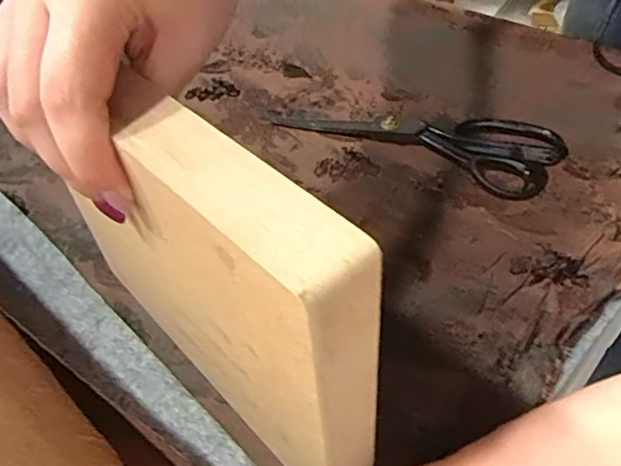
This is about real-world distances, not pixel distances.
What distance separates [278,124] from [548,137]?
223 mm

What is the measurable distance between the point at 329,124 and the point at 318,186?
0.077 meters

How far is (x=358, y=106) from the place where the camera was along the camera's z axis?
0.514 meters

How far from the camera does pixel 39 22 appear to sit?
0.659 feet

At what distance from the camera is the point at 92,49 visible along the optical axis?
0.193 meters

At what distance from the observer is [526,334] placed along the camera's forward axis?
13.28 inches

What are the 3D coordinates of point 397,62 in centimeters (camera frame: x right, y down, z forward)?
(8.0, -15.7, 52.7)

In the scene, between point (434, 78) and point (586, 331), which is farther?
point (434, 78)

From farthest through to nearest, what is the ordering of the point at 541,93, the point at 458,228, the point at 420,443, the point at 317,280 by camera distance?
1. the point at 541,93
2. the point at 458,228
3. the point at 420,443
4. the point at 317,280

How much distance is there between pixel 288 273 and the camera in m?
0.153

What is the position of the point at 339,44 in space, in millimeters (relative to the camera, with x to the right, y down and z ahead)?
(28, -184, 557)

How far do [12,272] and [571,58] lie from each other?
0.470 meters

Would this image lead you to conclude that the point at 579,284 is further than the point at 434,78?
No

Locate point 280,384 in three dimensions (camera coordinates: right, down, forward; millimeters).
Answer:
(-11, 57, 210)

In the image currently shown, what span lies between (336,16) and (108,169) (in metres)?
0.419

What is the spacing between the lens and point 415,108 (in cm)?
50.5

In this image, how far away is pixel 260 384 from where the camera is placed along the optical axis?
0.236m

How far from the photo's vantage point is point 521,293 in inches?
13.99

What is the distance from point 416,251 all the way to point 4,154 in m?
0.372

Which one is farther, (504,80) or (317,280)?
(504,80)

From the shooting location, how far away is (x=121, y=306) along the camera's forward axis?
1.249 feet

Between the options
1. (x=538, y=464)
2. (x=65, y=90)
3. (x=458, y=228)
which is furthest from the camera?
(x=458, y=228)

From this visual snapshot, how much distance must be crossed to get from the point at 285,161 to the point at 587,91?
0.813 feet
